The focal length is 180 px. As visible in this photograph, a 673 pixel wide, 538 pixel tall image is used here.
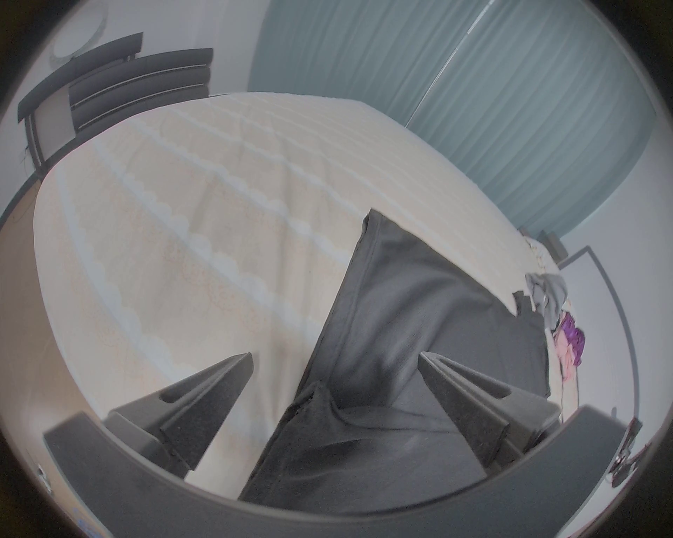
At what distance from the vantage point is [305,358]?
117 mm

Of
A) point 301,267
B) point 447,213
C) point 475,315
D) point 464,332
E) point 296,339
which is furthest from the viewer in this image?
point 447,213

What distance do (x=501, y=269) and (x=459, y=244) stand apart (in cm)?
19.4

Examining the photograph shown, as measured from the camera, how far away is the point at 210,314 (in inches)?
4.16

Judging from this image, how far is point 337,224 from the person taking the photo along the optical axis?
192mm

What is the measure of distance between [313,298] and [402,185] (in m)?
0.293

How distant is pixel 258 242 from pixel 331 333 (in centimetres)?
9.4

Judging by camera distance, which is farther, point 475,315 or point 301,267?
point 475,315

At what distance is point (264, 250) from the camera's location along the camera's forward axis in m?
0.144

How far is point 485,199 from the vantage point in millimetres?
768

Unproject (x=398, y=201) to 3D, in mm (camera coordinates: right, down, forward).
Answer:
(102, -109, 275)

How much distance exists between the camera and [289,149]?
0.236 m

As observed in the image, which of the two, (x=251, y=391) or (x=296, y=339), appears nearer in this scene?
(x=251, y=391)

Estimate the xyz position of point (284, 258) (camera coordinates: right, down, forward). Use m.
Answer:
(-0.043, -0.009, 0.148)

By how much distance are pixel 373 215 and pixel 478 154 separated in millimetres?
1513

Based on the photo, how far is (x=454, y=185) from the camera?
54.5 cm

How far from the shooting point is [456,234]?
1.037ft

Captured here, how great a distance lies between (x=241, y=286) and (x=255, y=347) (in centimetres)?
4.4

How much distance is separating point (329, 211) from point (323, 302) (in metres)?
0.106

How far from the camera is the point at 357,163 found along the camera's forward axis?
0.955 ft

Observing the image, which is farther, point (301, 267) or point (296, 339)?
point (301, 267)

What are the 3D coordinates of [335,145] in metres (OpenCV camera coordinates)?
(0.000, -0.235, 0.303)

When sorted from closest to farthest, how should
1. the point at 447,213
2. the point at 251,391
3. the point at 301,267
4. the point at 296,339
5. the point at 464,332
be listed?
the point at 251,391 → the point at 296,339 → the point at 301,267 → the point at 464,332 → the point at 447,213
